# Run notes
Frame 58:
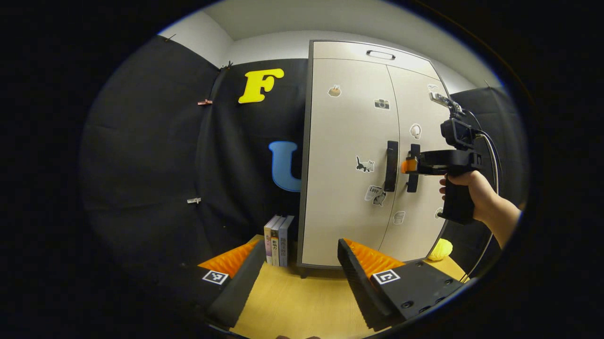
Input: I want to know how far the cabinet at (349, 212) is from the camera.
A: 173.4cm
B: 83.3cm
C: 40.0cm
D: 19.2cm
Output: C
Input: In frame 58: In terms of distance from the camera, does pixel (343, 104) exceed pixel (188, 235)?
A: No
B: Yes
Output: A
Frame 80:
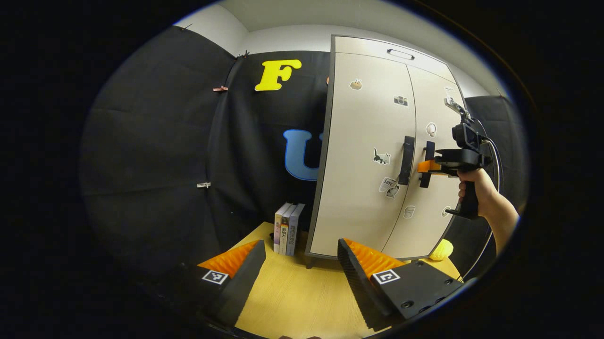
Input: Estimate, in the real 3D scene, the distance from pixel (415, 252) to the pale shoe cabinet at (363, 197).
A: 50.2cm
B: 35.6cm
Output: B
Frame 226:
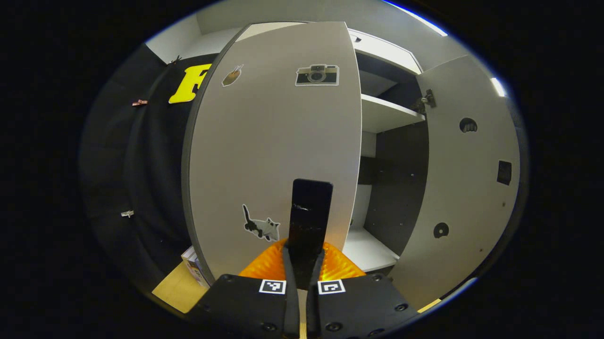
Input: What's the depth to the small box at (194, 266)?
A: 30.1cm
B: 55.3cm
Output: A
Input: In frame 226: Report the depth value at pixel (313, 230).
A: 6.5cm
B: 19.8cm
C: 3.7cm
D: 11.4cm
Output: D
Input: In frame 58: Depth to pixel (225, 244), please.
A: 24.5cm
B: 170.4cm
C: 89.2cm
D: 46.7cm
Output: C
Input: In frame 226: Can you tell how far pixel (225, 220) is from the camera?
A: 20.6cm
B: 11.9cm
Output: A
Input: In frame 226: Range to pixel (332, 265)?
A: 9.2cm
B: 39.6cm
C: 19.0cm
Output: A
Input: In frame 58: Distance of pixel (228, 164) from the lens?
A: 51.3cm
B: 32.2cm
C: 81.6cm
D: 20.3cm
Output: C
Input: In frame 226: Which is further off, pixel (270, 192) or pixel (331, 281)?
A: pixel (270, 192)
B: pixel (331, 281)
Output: A
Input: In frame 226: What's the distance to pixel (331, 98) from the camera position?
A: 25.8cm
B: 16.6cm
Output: B
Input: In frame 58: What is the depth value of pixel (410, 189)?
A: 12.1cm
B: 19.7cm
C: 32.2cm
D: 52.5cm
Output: C
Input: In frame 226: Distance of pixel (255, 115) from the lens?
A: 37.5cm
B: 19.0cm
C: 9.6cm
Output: B
